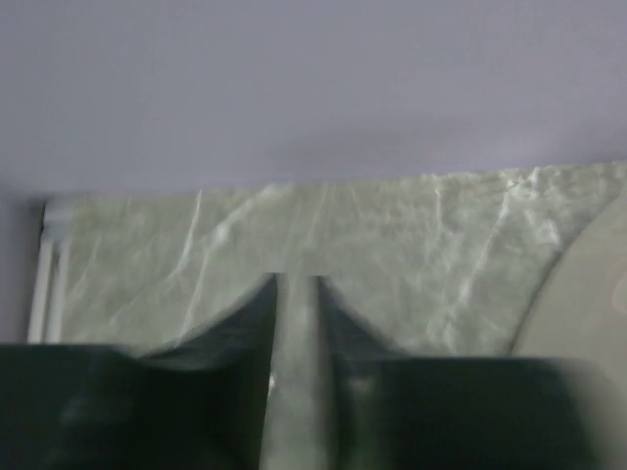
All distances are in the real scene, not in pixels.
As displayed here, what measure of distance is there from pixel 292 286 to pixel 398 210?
0.122 meters

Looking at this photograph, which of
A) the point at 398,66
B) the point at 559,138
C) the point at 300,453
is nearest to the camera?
the point at 398,66

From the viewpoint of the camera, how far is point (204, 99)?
268 mm

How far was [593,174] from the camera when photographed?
1.254 ft

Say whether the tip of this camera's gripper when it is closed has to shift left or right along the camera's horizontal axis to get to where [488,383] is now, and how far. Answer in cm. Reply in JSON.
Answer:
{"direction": "right", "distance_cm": 2.1}

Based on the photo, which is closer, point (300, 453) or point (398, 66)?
point (398, 66)

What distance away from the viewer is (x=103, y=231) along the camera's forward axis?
342mm

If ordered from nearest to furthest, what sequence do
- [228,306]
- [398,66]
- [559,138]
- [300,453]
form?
[398,66] → [300,453] → [228,306] → [559,138]

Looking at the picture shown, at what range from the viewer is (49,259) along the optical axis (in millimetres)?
348

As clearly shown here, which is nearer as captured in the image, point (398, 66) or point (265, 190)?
point (398, 66)

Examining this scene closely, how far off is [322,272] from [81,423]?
0.309 m

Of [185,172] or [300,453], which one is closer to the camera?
[300,453]

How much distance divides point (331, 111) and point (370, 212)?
10.7 centimetres

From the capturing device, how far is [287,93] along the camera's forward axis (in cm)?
27.0

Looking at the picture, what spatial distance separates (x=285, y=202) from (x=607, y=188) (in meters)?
0.320

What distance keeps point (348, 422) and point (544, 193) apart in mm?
396

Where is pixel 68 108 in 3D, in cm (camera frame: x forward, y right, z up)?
(26.4, -17.0, 9.0)

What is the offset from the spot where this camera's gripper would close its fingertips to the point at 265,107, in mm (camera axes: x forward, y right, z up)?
(133, -29, 114)

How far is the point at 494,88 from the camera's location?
0.283 meters

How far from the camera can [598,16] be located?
0.758 feet

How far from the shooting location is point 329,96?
276 millimetres

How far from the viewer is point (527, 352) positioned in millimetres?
321

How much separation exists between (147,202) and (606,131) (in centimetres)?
42.5

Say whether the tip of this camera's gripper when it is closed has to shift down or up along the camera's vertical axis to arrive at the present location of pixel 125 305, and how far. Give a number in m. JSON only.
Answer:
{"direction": "down", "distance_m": 0.040}

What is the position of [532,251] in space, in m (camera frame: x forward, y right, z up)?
(0.352, 0.204, -0.013)

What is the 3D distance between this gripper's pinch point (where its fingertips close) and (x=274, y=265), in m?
0.191

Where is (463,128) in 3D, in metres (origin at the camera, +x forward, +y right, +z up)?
(0.327, 0.130, 0.093)
